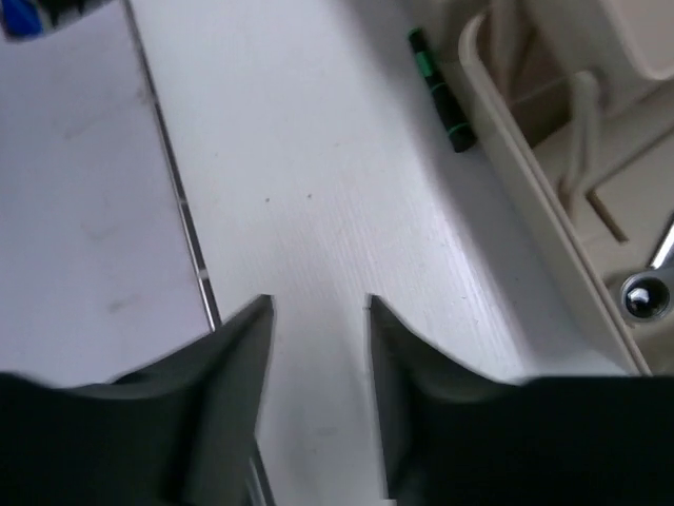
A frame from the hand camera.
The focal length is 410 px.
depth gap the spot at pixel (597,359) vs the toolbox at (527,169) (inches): 3.2
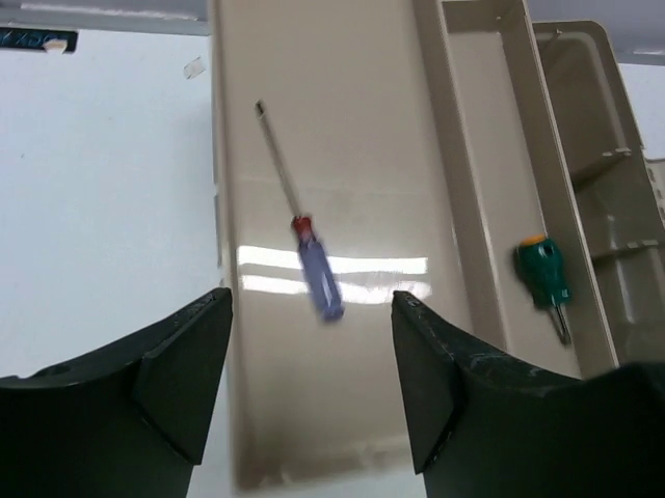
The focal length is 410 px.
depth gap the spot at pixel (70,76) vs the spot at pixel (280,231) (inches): 9.1
